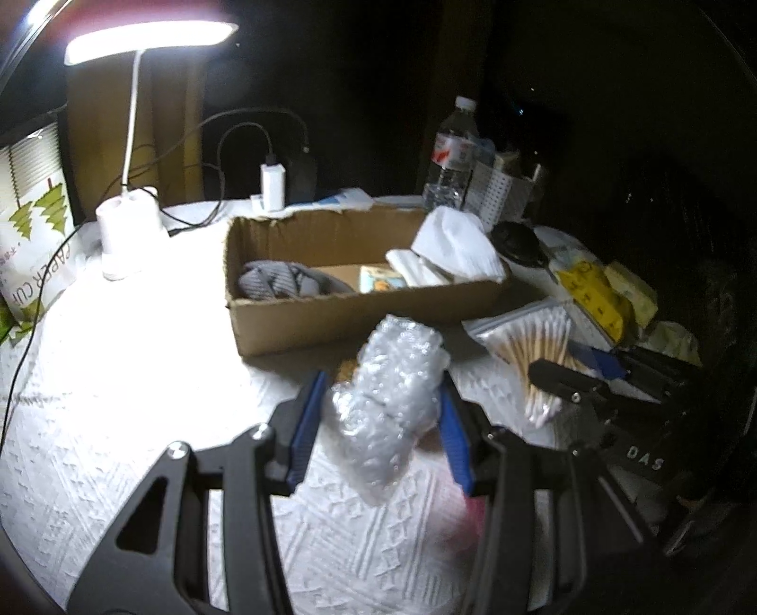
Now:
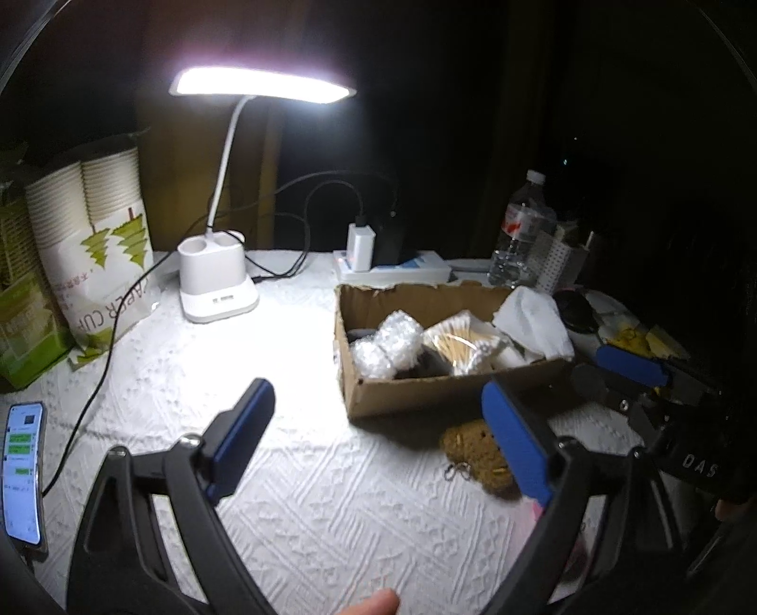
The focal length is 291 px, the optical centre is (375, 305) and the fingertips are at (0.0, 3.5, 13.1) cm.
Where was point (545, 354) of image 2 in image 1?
[467, 275]
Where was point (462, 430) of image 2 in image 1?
[358, 362]
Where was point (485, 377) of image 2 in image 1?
[382, 298]
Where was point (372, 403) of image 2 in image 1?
[252, 332]
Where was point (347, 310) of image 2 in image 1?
[245, 242]
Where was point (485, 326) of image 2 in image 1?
[401, 251]
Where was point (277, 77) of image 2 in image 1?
[160, 25]
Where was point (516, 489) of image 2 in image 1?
[439, 440]
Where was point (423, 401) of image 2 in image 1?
[310, 329]
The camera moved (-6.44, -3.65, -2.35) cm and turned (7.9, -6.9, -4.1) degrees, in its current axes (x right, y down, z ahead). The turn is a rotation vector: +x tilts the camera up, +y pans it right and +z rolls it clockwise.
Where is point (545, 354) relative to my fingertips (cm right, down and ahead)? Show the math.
Same point in image 1: (467, 275)
Lens distortion: too large to triangulate
Depth ≈ 26.1 cm
Right of the camera ≈ 17.5 cm
Down from the camera ≈ 5.1 cm
From the fingertips = (right, down, depth) - fingertips = (17.5, 5.1, 26.1) - (0.0, 3.5, 13.1) = (17.5, 1.6, 13.0) cm
If I closed now, would that point be between the fingertips? no
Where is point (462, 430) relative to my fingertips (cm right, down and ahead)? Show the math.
Same point in image 1: (358, 362)
Lens distortion: too large to triangulate
Depth ≈ 22.2 cm
Right of the camera ≈ 7.3 cm
Down from the camera ≈ 10.6 cm
From the fingertips = (right, down, depth) - fingertips = (7.3, 10.6, 22.2) - (0.0, 3.5, 13.1) = (7.3, 7.1, 9.1) cm
If I closed now, would that point be between the fingertips? no
